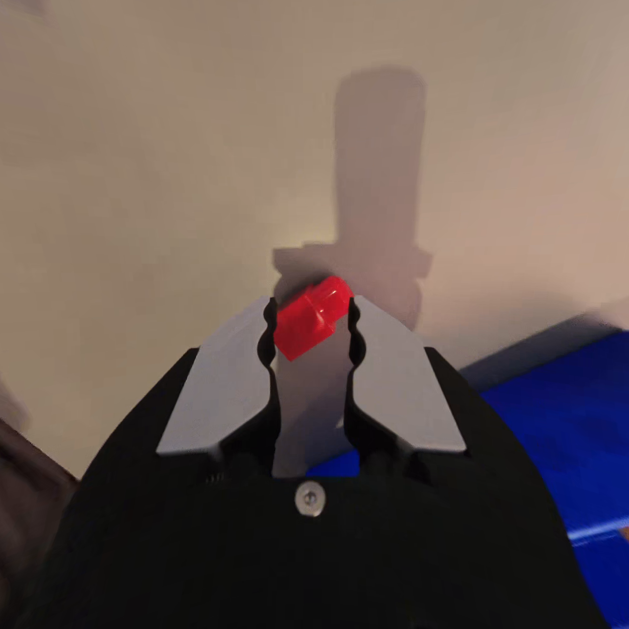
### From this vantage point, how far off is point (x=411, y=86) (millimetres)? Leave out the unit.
144

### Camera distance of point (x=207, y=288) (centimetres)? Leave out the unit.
20.0

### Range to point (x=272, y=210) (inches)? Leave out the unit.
6.9

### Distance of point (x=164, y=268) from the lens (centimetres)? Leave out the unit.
19.9

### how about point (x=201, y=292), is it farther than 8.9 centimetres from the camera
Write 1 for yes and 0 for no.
1

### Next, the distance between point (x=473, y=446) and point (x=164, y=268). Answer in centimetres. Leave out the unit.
21.4

